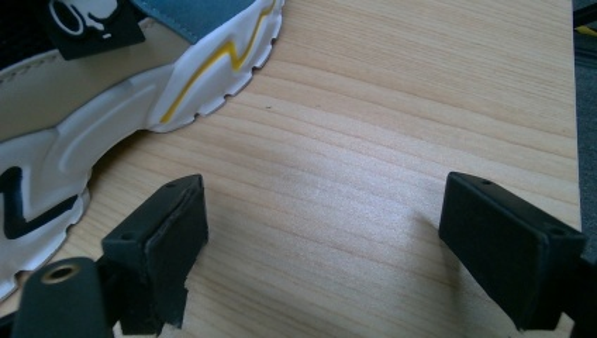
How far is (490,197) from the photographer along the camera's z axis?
70mm

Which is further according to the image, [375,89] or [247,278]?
[375,89]

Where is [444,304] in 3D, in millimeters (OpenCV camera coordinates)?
(45, 42, 93)

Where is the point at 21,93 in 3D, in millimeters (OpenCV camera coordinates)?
(-67, -18, 74)

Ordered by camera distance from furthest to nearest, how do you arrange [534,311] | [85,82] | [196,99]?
[196,99] → [85,82] → [534,311]

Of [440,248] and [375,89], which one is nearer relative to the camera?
[440,248]

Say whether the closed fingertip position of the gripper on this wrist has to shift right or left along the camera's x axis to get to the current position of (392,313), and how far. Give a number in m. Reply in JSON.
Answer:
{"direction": "right", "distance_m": 0.020}

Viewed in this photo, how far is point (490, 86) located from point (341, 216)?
9.1 cm

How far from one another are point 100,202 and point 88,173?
0.013 meters

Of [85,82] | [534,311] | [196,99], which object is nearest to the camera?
[534,311]

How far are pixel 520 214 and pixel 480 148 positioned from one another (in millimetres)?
63

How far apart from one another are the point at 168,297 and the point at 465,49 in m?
0.157

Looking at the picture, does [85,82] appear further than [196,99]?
No

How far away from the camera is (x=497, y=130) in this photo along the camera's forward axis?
0.401 feet

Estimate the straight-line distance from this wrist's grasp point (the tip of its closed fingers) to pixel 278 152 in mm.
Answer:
22

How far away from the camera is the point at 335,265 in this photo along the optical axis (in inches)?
3.90

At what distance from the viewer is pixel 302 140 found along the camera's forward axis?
4.81 inches

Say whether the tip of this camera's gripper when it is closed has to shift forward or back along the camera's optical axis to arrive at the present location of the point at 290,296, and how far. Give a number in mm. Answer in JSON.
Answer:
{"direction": "back", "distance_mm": 18}

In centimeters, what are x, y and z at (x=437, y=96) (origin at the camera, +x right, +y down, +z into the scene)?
(6.0, -3.1, 13.1)

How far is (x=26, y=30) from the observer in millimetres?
68

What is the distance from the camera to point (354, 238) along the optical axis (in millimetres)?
103

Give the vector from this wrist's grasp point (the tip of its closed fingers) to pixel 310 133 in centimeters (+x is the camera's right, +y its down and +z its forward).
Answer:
(-0.4, -2.1, 1.1)

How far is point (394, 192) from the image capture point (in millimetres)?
111

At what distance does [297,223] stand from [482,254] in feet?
0.182

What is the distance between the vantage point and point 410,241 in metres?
0.102

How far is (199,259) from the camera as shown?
101mm

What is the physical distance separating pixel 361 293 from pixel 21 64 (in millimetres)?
107
